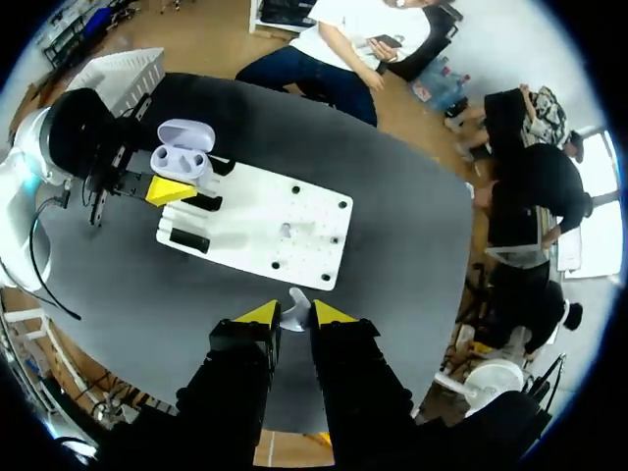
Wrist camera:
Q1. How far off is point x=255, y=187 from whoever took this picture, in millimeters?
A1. 315

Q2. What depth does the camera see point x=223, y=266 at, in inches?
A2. 11.7

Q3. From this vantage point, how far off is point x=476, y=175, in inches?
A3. 60.1

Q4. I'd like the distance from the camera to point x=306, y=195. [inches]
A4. 13.0

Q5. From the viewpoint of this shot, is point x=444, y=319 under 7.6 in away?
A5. No.

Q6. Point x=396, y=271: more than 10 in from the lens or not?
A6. Yes.

